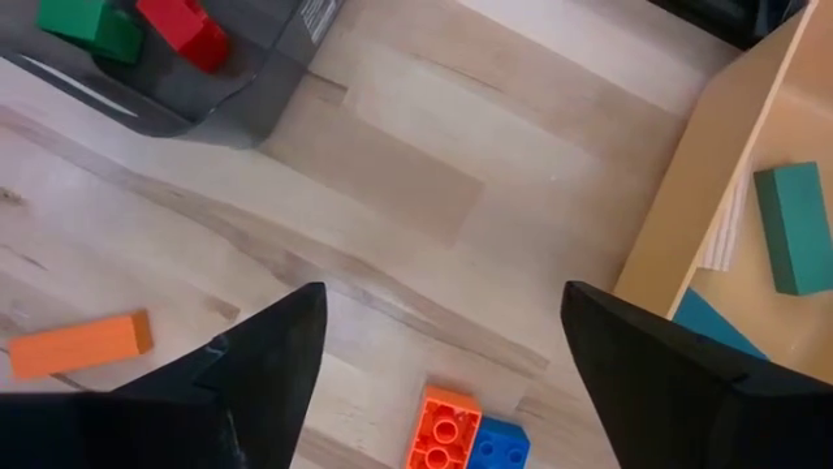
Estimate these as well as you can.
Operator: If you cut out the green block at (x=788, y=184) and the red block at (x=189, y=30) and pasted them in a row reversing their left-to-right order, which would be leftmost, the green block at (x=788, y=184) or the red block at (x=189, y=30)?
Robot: the green block
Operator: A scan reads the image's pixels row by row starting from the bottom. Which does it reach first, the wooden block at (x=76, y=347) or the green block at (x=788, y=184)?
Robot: the wooden block
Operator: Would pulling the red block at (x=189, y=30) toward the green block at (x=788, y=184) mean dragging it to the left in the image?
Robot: no
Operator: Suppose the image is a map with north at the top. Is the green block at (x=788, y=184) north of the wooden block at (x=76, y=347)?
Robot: yes
